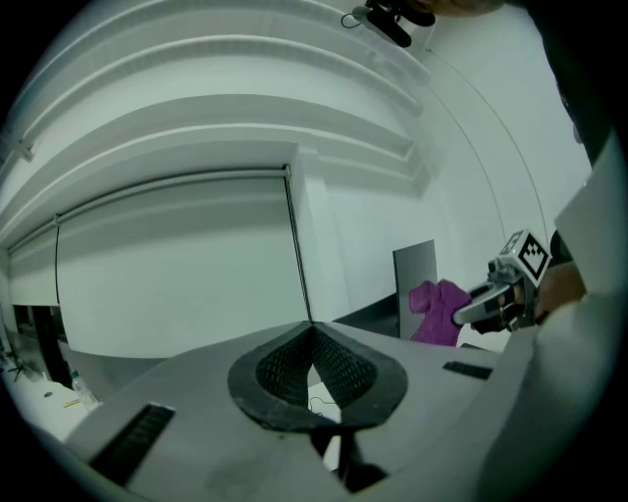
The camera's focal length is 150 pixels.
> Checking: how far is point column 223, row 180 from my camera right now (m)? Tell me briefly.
The distance between the lens and point column 223, row 180 is 0.665 m.
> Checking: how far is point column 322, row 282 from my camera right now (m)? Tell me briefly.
The distance between the lens and point column 322, row 282 is 0.584 m.
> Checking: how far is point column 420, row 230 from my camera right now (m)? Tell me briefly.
The distance between the lens and point column 420, row 230 is 0.943 m.
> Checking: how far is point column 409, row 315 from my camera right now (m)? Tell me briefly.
The distance between the lens and point column 409, row 315 is 0.423 m.
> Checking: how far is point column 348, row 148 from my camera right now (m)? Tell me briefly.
The distance between the lens and point column 348, row 148 is 0.782 m.
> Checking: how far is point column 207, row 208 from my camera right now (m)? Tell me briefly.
The distance between the lens and point column 207, row 208 is 0.624 m.
